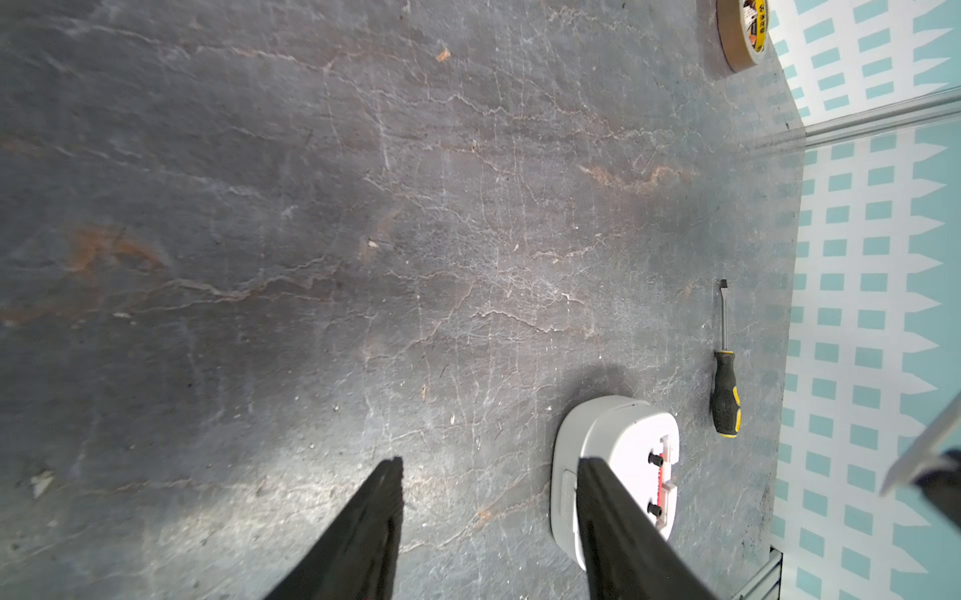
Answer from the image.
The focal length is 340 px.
### Operator check: the black-and-yellow screwdriver seen at <725, 395> left or right of TCP? Format: JSON
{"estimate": "right"}

### What distance is the battery seen at <663, 480> from the robot's fingertips, in centimetres? Format: JSON
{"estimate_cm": 19.1}

### What is the forward (approach-axis) distance from the jaw tips to the black-and-yellow screwdriver seen at <725, 395>, in centimetres? Format: JSON
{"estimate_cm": 20.6}

